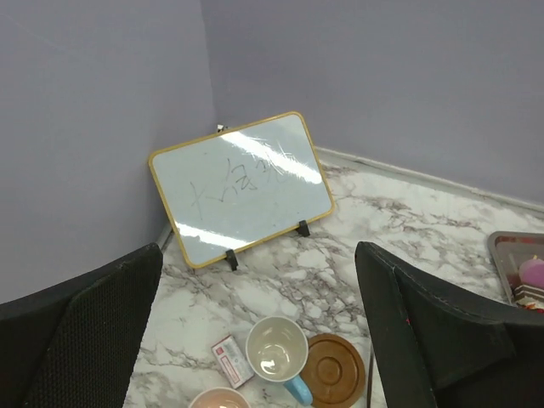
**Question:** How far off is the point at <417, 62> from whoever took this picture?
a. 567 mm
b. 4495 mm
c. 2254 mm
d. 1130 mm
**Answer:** a

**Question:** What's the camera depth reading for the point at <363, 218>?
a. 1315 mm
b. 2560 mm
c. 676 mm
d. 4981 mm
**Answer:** c

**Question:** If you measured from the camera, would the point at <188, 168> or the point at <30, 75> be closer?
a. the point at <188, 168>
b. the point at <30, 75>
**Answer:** b

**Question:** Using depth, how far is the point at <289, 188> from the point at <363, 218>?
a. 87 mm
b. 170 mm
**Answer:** b

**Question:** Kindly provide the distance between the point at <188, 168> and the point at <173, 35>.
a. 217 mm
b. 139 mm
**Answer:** a

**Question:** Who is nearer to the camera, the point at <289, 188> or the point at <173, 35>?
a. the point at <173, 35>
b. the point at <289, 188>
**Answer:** a

